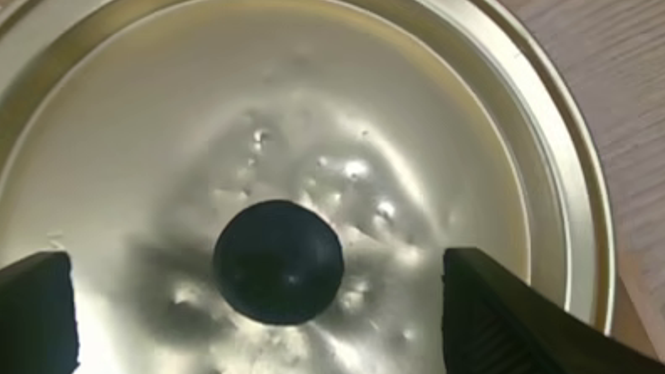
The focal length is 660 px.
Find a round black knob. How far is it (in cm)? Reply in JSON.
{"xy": [277, 259], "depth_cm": 13.8}
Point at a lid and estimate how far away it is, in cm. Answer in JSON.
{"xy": [284, 98], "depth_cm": 16.3}
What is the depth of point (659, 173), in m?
0.245
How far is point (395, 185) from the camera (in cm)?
16.2
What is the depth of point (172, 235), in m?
0.152
